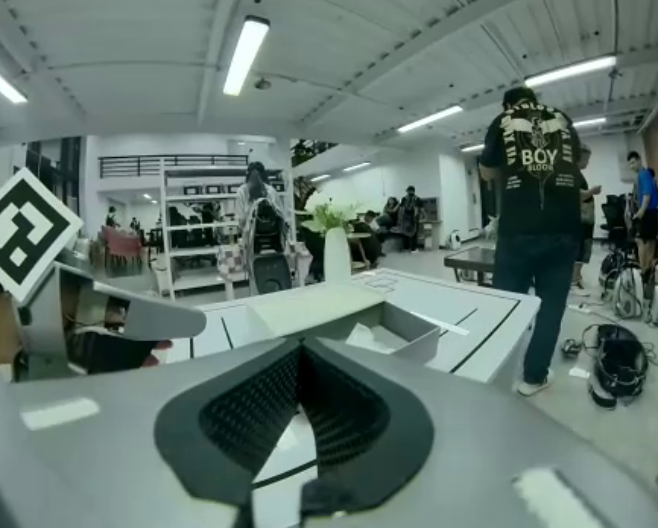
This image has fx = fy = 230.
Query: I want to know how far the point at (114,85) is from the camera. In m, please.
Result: about 1.471 m
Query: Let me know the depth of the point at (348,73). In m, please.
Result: about 2.241 m
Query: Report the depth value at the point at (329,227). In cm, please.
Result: about 61.9 cm
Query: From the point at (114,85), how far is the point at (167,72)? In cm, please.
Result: about 74.5 cm
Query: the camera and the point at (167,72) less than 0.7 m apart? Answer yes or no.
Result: no
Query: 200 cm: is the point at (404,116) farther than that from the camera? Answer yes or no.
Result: yes
